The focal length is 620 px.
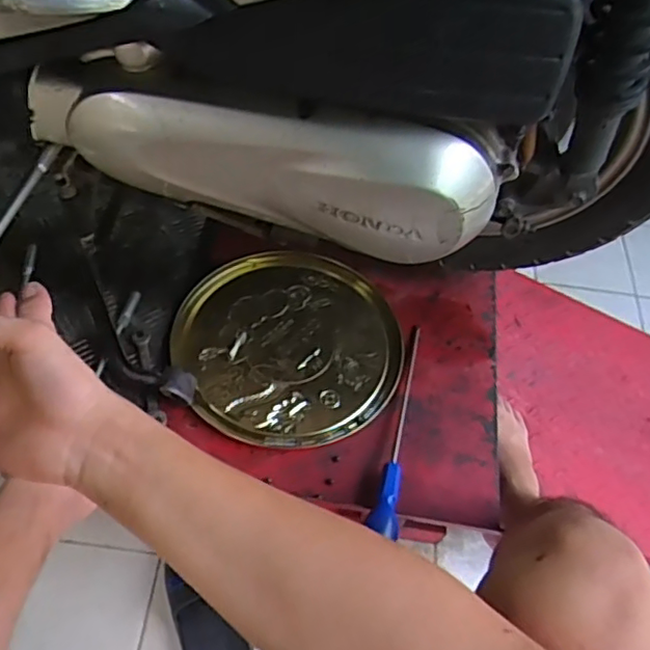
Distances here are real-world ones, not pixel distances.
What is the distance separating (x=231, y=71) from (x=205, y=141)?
0.229 feet

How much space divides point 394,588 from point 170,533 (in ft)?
0.409

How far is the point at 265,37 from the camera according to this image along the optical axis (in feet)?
1.234

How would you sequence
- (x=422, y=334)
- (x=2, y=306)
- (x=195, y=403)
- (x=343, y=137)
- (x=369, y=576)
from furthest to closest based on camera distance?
(x=422, y=334)
(x=195, y=403)
(x=2, y=306)
(x=343, y=137)
(x=369, y=576)

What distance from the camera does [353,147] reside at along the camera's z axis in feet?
1.517

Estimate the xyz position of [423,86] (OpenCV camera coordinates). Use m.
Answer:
(0.066, -0.161, 0.419)

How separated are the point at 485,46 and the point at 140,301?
50.2 cm

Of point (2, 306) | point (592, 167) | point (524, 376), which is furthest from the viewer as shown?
point (524, 376)

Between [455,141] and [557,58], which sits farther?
[455,141]

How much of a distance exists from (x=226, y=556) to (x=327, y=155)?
29.3cm

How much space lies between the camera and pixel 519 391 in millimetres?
926

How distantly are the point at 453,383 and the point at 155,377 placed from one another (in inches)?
13.25

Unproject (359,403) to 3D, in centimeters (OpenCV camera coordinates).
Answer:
(3.9, 8.7, 69.1)

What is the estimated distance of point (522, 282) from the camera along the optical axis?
1.014m

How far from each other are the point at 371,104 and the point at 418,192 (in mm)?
75

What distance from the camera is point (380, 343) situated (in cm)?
73.5

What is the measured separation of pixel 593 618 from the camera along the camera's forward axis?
0.326 meters

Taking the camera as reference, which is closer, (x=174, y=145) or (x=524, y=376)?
(x=174, y=145)

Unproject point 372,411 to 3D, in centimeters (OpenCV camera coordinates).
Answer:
(5.2, 9.5, 67.9)

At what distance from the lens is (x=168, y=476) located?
0.345 metres

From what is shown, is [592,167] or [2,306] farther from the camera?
[2,306]

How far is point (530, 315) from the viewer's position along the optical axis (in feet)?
3.306

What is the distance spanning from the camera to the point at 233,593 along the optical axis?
12.77 inches
